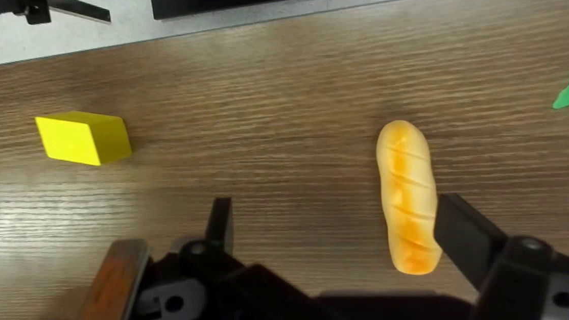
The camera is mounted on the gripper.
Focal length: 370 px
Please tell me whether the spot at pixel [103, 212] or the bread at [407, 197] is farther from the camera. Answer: The spot at pixel [103, 212]
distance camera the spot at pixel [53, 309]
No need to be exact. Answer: Around 32 cm
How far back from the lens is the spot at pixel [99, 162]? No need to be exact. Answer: Around 24 cm
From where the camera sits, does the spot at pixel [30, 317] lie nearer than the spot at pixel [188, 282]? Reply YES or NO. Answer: NO
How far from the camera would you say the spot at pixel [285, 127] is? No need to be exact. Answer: Around 25 cm
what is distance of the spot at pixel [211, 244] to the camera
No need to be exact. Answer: Around 12 cm
